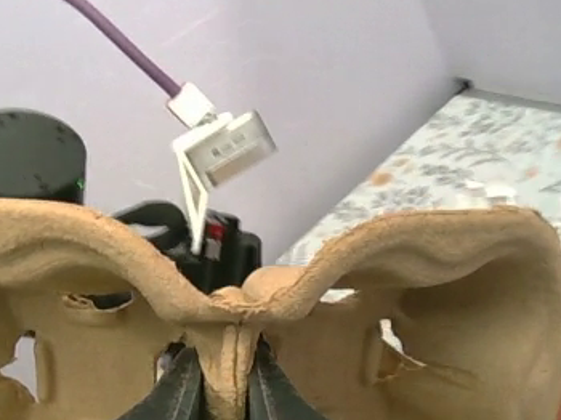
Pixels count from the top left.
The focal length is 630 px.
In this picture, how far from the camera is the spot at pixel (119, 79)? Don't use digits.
Seventy-eight centimetres.

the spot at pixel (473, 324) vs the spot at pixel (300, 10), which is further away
The spot at pixel (300, 10).

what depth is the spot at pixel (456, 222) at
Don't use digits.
Fourteen centimetres.

